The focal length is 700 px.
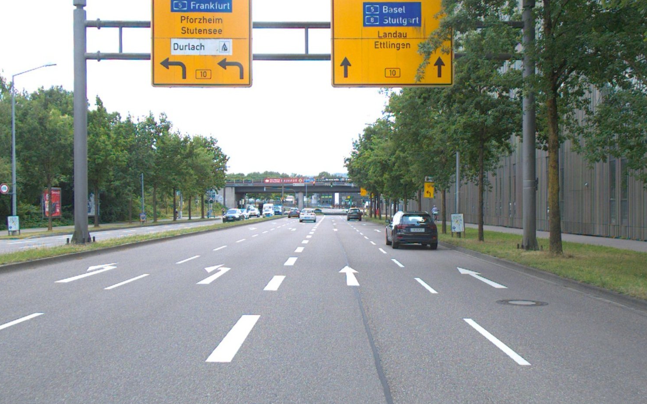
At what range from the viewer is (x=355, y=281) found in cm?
1464

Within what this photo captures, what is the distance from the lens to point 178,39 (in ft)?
75.1

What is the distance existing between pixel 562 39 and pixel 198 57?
36.9 feet

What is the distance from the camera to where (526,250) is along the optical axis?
21734 mm

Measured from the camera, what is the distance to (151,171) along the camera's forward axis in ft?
234

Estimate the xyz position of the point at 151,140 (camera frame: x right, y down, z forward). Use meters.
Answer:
(-19.15, -6.53, 79.01)

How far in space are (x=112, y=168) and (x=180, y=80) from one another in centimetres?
4817

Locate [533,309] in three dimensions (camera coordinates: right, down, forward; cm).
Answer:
(327, 159, 1083)

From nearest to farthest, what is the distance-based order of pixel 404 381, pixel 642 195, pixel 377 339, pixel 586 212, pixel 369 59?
pixel 404 381 → pixel 377 339 → pixel 369 59 → pixel 642 195 → pixel 586 212

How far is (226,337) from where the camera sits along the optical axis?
27.2 ft

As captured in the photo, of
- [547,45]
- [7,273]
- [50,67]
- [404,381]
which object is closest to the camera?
[404,381]

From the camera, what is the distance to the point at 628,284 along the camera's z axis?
498 inches

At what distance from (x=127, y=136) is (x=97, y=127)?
8578mm

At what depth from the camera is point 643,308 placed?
1100cm

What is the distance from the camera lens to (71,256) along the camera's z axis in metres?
19.5

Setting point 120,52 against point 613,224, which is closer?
point 120,52

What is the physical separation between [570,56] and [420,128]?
21.7 m

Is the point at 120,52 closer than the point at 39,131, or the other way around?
the point at 120,52

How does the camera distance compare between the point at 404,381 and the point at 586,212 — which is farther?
the point at 586,212

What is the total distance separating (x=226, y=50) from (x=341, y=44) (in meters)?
3.69

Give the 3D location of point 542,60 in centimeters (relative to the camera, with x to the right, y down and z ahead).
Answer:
(581, -358, 1854)

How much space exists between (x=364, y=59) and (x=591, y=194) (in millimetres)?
17840

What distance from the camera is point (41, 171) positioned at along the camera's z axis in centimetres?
5123
